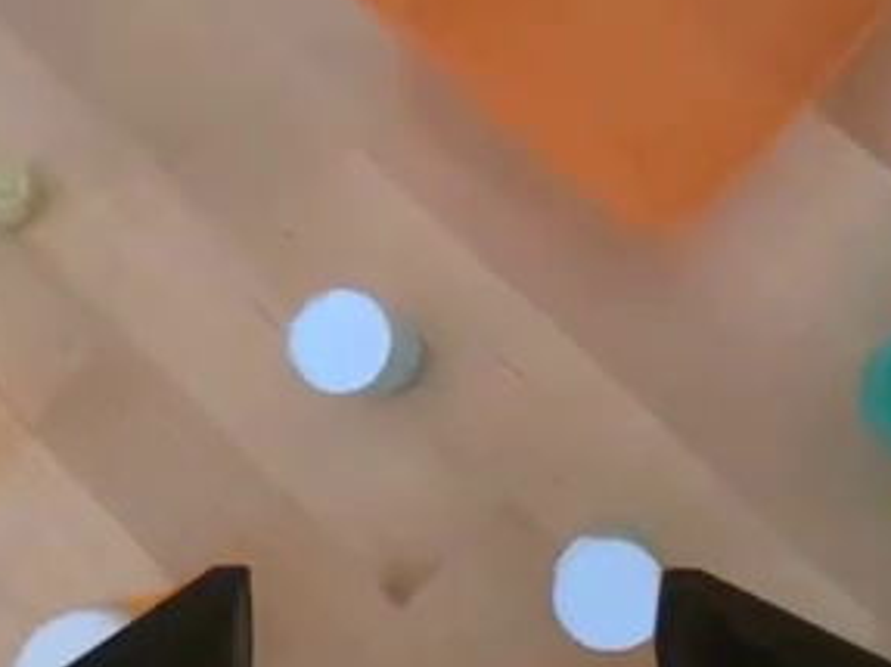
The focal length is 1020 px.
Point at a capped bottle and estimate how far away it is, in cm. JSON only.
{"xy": [606, 594], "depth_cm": 24.0}
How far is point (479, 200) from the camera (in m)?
0.306
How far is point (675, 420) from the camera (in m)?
0.294
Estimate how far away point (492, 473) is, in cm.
30.6
